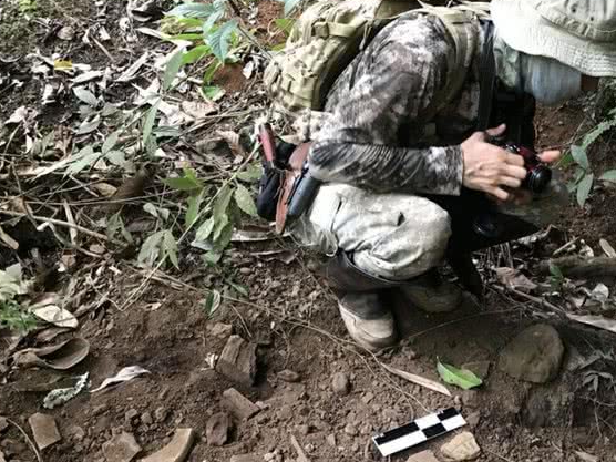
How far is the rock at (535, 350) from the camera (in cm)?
313.1
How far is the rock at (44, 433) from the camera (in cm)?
280.7
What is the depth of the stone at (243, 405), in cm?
297.9
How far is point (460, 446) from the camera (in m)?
2.86
